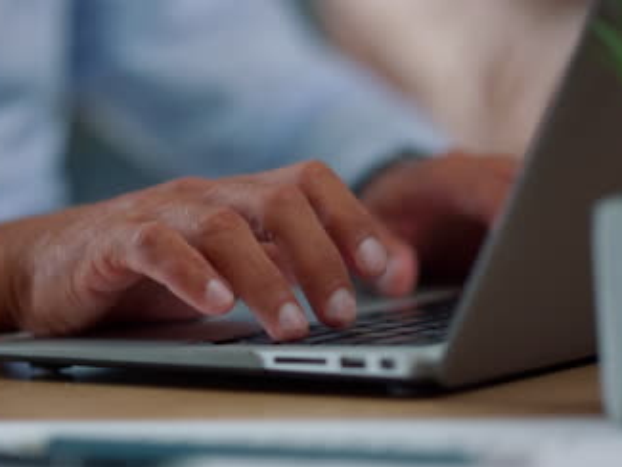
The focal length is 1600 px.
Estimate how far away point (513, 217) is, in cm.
61.7
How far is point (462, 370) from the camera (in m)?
0.656
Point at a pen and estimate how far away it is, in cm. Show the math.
Location: (266, 452)
Edge pixels: (48, 444), (519, 460)
Size in pixels = √((519 − 48)² + (460 − 444)²) = 471 px
Physical size ≈ 16.0 cm
Distance = focal length × physical size ÷ size in pixels = 1600 × 16.0 ÷ 471 = 54.4 cm
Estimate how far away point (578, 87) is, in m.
0.593
